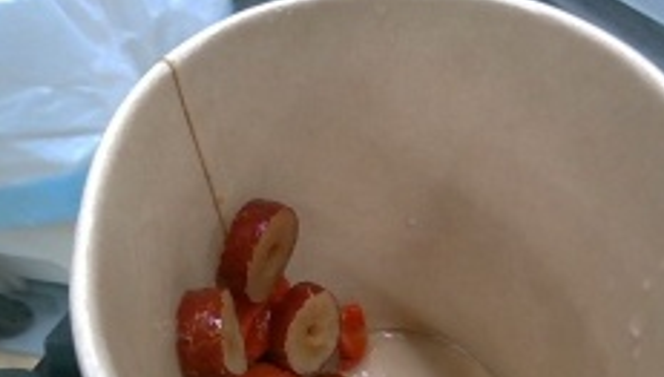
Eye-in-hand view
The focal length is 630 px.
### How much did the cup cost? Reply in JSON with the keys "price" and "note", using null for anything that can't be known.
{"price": null, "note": "The photo doesn't show what the cup cost."}

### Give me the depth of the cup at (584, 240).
10.6 cm

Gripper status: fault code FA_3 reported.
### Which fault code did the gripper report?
The gripper reported fault code FA_3.

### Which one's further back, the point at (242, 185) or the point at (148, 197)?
the point at (242, 185)

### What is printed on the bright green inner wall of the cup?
The inner wall is off-white, not green, with no print visible.

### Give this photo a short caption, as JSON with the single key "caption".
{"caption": "Looking into a cup with slices of red-skinned fruit at the bottom"}

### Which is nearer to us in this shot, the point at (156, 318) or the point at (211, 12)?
the point at (156, 318)

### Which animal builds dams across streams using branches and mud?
The beaver.

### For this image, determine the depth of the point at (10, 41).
24.2 cm

